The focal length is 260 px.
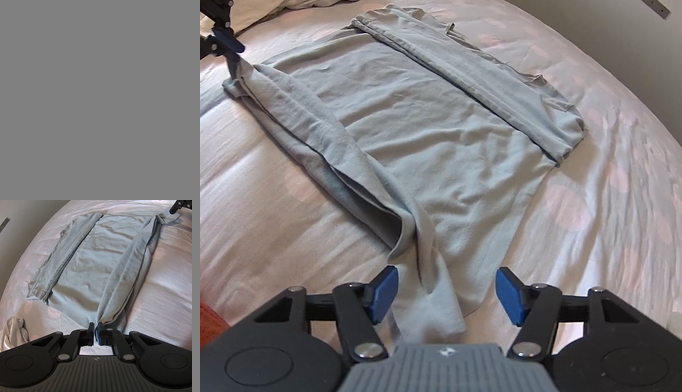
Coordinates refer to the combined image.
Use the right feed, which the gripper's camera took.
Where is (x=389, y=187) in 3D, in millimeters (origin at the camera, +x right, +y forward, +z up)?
(-44, 227, 7)

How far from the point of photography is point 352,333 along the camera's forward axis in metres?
0.062

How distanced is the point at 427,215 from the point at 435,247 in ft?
0.106

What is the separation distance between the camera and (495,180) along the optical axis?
0.290 metres

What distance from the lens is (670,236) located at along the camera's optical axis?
0.384 m

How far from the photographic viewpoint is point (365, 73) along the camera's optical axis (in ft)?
1.088

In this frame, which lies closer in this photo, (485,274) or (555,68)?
(485,274)

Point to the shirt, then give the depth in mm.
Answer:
(425, 121), 317 mm

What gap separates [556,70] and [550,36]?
15.65 inches

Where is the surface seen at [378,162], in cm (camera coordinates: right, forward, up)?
(-6.1, 26.0, 3.4)

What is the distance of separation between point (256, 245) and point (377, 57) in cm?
30.9

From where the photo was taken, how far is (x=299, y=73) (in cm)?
29.6

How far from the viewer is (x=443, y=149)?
29.7 cm

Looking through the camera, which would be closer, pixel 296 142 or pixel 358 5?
pixel 296 142

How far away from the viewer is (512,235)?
0.854 ft

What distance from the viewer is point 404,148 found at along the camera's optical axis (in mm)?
279

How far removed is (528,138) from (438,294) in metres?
0.264

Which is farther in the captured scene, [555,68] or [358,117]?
[555,68]
